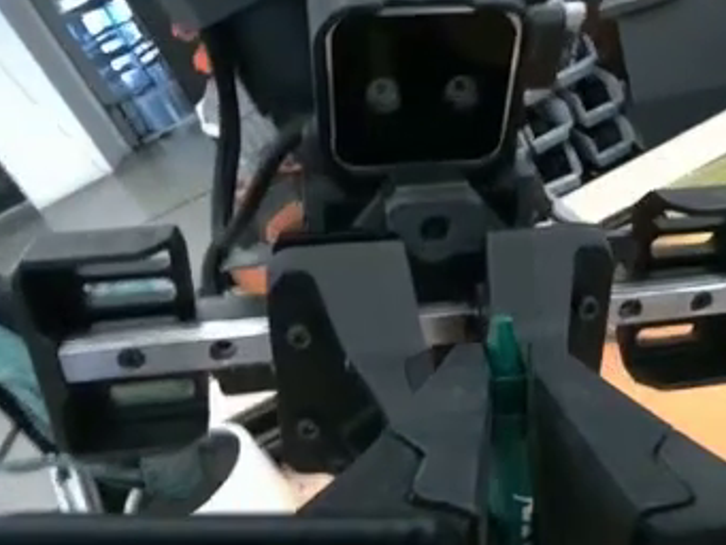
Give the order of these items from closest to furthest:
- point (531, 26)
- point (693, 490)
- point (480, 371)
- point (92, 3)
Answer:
point (693, 490), point (480, 371), point (531, 26), point (92, 3)

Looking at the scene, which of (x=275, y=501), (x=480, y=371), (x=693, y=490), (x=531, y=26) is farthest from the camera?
(x=275, y=501)

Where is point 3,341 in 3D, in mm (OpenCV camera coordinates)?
(-235, 45, 480)

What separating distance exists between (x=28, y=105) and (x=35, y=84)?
6.29 inches

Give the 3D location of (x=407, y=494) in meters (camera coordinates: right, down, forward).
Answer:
(0.004, 0.020, 0.061)

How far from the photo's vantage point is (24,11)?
15.803 ft

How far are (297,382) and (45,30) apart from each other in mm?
5454

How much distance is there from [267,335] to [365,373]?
0.126ft

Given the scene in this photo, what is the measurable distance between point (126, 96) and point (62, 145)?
582mm

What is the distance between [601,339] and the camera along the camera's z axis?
0.518 ft

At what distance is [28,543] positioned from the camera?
0.122 feet

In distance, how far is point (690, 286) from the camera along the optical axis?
0.563 feet

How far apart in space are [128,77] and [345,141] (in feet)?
17.620

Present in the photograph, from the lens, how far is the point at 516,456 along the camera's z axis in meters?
0.096

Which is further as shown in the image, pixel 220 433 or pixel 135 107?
pixel 135 107

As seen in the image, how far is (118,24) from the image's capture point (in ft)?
16.194

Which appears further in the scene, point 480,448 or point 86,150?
point 86,150

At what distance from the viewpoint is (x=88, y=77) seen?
5050 mm

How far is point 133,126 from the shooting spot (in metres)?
5.207

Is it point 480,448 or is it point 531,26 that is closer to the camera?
point 480,448

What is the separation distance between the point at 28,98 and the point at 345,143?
5.513 metres

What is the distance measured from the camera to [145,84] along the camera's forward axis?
5.130 metres

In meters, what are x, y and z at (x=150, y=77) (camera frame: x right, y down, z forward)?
(-1.523, -1.411, 5.108)
